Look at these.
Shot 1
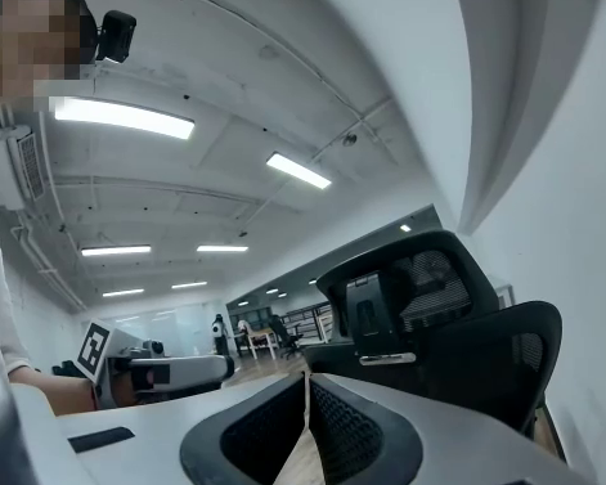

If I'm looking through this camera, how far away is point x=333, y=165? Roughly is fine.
3.8m
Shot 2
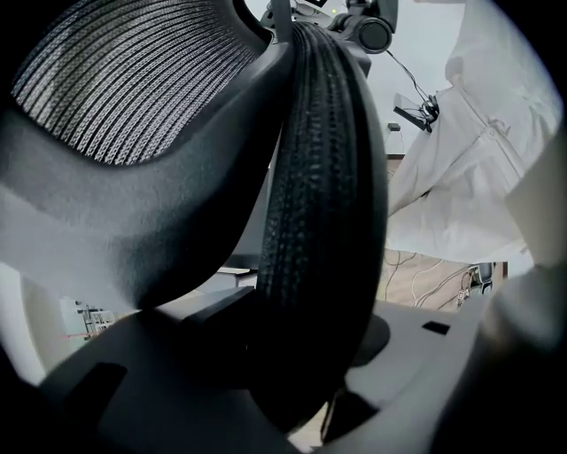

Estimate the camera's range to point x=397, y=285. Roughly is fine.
0.8m
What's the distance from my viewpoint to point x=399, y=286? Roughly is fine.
0.7m
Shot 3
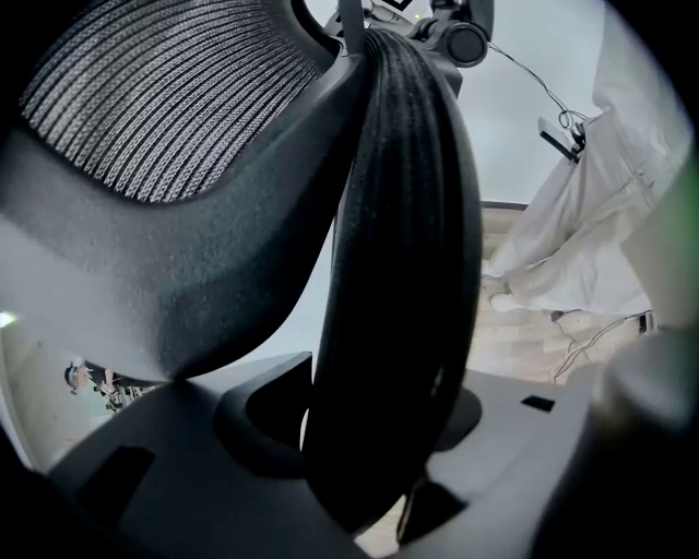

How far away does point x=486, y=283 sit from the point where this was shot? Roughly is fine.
0.8m
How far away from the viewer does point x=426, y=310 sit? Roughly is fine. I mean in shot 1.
0.3m
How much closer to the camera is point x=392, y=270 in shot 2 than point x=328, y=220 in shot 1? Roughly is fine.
3.9m
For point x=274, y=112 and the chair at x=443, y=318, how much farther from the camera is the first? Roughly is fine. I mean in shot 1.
2.2m
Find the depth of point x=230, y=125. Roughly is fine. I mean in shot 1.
2.5m
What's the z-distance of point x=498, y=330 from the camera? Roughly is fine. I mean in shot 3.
0.7m
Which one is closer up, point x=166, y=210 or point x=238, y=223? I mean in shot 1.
point x=166, y=210
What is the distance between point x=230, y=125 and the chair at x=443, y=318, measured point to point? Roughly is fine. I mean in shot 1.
3.1m
